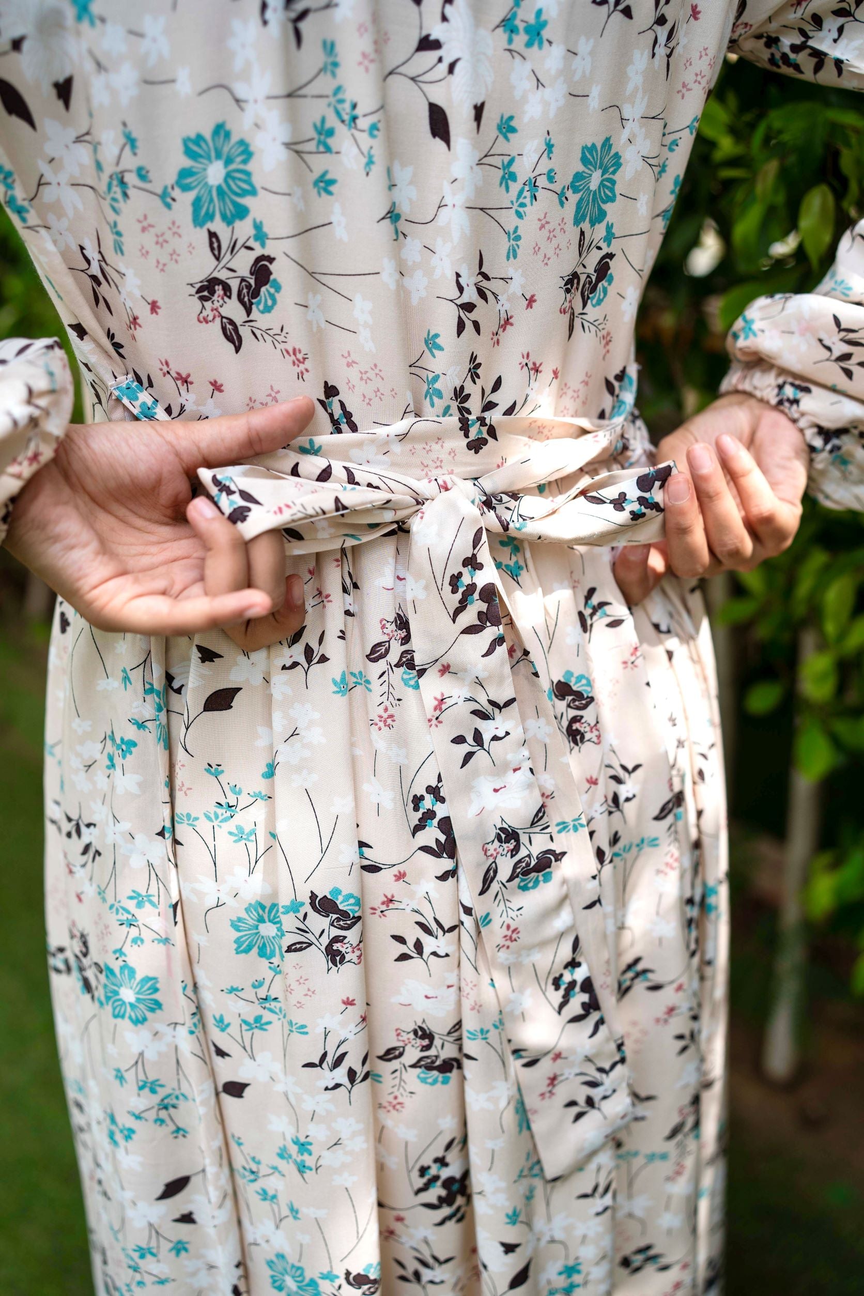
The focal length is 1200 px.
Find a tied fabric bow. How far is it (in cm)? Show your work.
Location: (489, 715)
Endpoints: (421, 420), (597, 1146)
Size in pixels = √((597 - 421)² + (1146 - 420)²) = 747 px
Physical size ≈ 38.0 cm
Distance = focal length × physical size / size in pixels = 1200 × 38.0 / 747 = 61.0 cm
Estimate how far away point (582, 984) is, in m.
0.644
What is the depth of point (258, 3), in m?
0.510
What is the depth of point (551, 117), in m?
0.566
